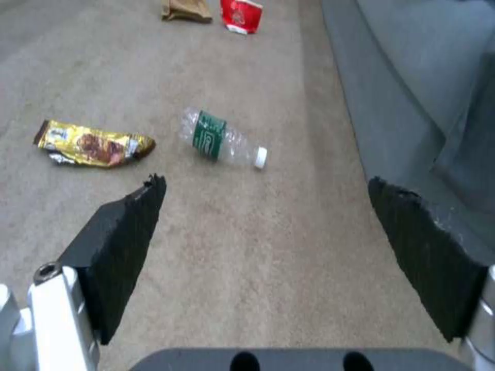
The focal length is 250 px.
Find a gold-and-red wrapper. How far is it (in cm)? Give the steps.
Pixel: (93, 146)
Endpoints: (90, 166), (96, 129)
Size in pixels = √((96 - 90)² + (166 - 129)²) = 37 px
Real size ≈ 7.1 cm
Depth = focal length × real size / size in pixels = 250 × 7.1 / 37 = 48.0 cm
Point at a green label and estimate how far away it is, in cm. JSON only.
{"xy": [219, 139], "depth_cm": 48.4}
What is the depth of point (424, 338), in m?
0.368
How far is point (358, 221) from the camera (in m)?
0.481
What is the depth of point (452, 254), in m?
0.077
